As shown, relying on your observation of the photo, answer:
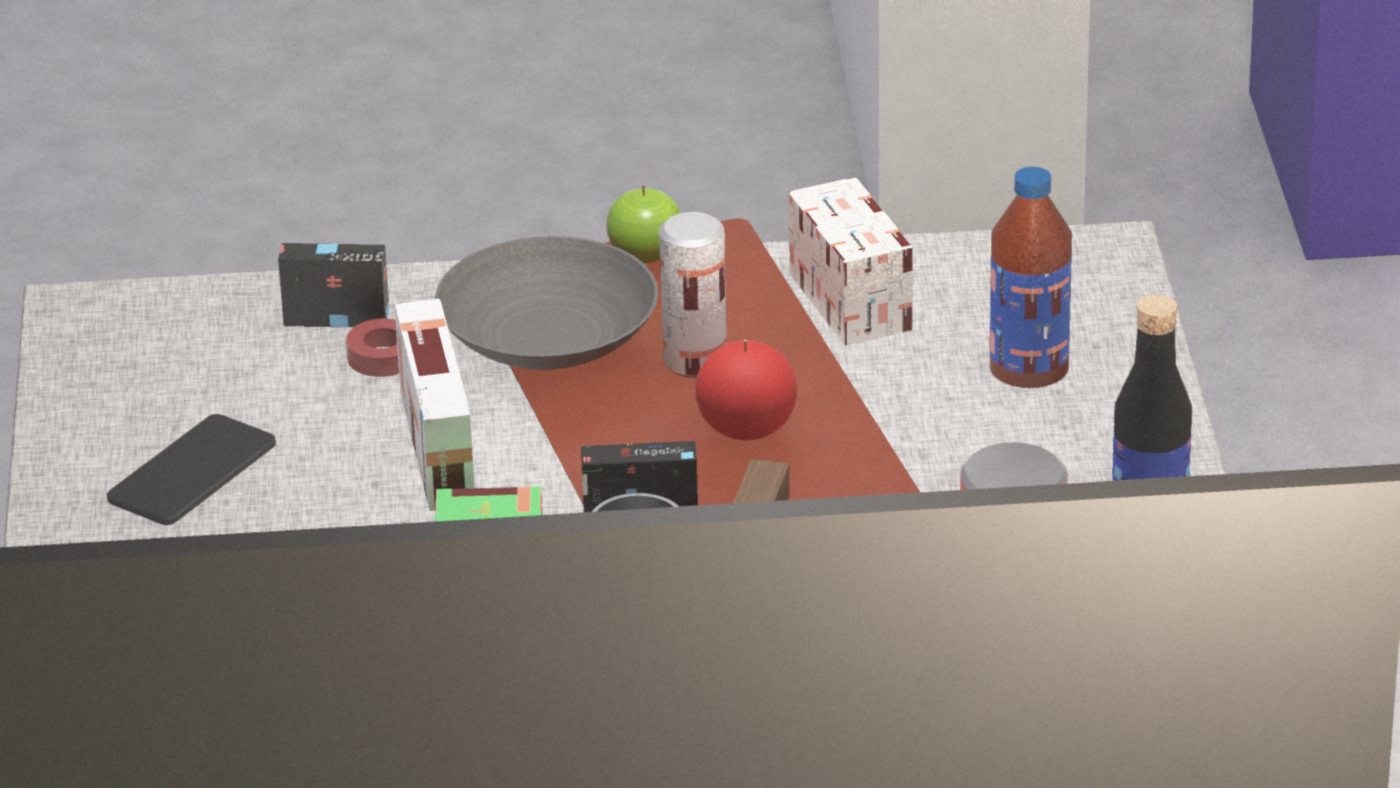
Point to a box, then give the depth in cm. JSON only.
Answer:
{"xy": [333, 284], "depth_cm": 407.7}

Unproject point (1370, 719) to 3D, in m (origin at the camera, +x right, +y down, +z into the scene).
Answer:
(0.457, 0.222, 3.302)

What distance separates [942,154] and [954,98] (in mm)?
77

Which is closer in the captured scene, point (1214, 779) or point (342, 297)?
point (1214, 779)

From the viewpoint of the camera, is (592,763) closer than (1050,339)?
Yes

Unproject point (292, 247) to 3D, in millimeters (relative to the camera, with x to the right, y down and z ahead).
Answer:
(-344, -124, 4081)

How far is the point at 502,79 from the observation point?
20.215ft

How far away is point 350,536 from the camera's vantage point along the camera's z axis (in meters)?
3.166

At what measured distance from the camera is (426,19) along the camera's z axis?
6296 mm

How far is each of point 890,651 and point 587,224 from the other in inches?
104.88

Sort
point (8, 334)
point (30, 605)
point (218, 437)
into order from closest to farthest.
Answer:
1. point (30, 605)
2. point (218, 437)
3. point (8, 334)

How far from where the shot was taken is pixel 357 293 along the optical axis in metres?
4.081

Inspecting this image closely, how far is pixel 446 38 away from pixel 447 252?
0.524 m

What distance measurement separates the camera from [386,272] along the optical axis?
4.094 meters

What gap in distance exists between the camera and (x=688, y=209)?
19.316ft

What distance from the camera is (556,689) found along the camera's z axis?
323.6 cm

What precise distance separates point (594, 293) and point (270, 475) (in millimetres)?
357

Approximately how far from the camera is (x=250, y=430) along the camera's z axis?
3960 mm
